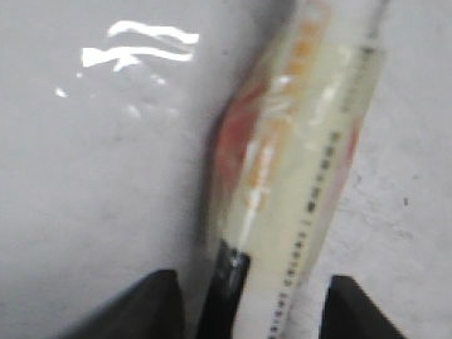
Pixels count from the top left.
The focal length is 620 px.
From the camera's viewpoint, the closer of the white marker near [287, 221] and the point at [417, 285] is the white marker near [287, 221].
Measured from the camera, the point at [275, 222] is 0.105 m away.
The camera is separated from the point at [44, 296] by 0.122 m.
